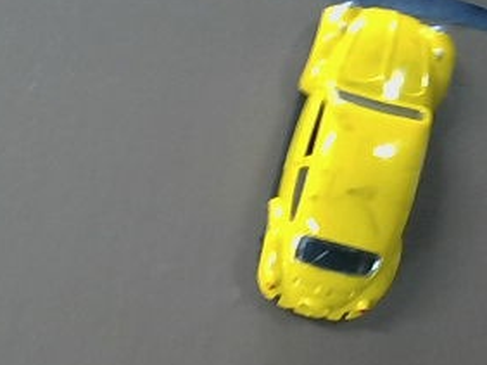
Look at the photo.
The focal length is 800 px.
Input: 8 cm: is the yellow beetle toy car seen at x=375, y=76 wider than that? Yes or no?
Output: no
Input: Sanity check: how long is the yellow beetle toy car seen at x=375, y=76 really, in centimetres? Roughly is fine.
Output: 11 cm
